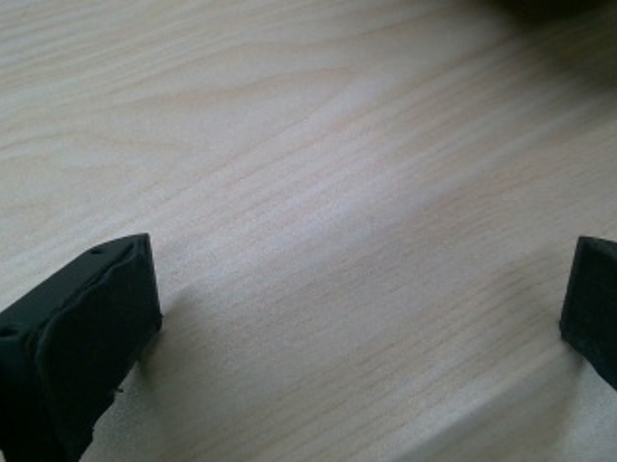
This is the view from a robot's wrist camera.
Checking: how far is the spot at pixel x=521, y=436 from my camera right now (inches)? 3.4 inches
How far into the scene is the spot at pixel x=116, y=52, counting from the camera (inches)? 5.5 inches
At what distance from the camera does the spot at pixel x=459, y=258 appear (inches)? 4.1 inches
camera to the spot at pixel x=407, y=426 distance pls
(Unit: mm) 89 millimetres
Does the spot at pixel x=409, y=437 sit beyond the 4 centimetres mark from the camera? Yes
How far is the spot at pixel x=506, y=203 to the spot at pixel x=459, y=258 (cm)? 2.2 centimetres
